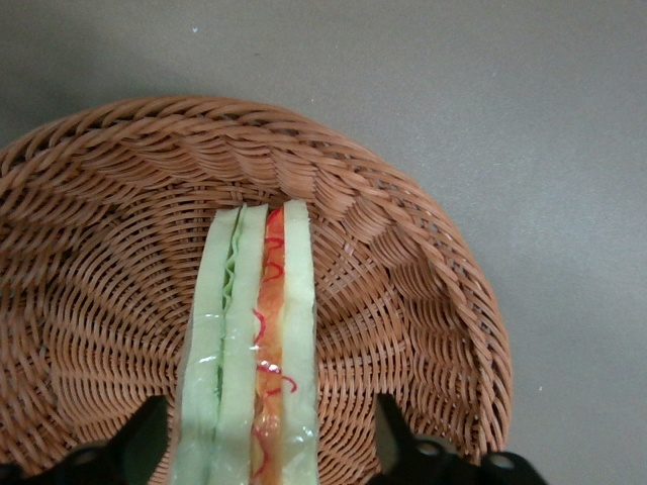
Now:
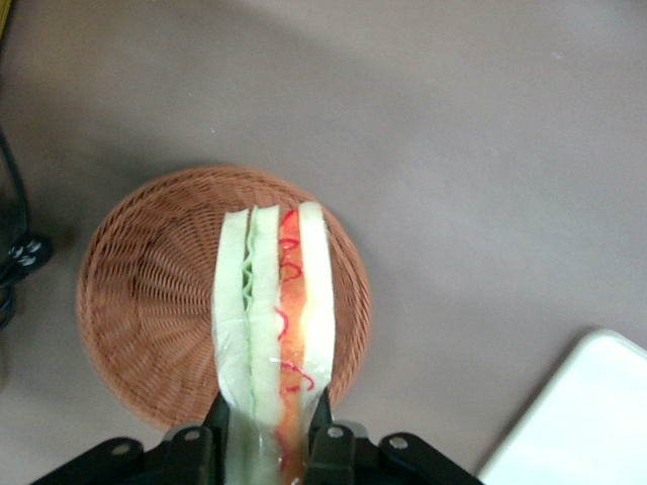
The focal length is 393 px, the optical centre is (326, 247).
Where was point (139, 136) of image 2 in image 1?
[42, 34]
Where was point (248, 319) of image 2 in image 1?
moved
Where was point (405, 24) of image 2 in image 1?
out of view
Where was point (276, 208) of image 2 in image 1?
moved
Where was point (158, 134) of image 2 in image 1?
[81, 32]
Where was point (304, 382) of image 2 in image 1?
moved
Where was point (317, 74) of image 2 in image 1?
out of view
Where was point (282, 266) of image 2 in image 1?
moved
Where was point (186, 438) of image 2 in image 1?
on the gripper
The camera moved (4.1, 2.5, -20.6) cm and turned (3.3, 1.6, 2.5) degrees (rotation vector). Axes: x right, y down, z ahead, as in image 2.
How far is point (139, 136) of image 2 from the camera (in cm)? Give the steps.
Same point in image 1: (42, 34)
Lens distortion: small
With the camera's turn undone = (42, 34) rotated by (-3.3, -1.6, -2.5) degrees = (25, 71)
Shift in x = 25 - 139 = -114 px
Pixels from centre = 25 - 326 = -301 px
Depth = (focal length * move right - pixels from centre * move ahead) / shift = (393 * 4.1 - (-301) * (-20.6)) / (-114) = (1611.3 - 6200.6) / (-114) = -4589.3 / (-114) = 40.3 cm
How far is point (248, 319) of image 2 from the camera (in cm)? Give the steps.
Same point in image 1: it moved, so can't triangulate
Depth: about 14.6 cm
